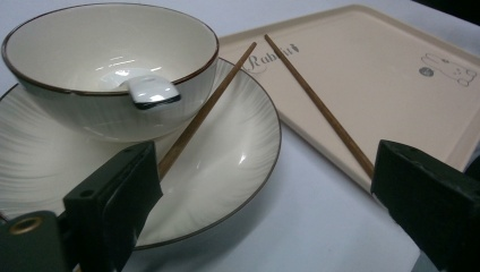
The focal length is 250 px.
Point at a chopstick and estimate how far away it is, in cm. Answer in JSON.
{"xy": [366, 163], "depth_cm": 20.4}
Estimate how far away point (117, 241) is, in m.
0.06
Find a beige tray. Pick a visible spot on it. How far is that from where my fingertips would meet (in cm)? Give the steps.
Where the fingertips would meet: at (261, 152), depth ≈ 11.4 cm
Beige tray: at (394, 79), depth ≈ 31.3 cm
Forward = object depth − fingertip depth = 31.3 − 11.4 = 19.9 cm
Right of the fingertips ≈ 18.8 cm
Down from the fingertips ≈ -8.0 cm
Straight-line distance = √(forward² + right² + down²) = √(19.9² + 18.8² + (-8.0)²) = 28.5 cm
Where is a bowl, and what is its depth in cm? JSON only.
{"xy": [87, 49], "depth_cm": 17.4}
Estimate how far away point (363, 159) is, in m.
0.21
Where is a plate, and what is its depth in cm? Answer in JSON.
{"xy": [215, 178], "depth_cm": 17.1}
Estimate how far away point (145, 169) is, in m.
0.08
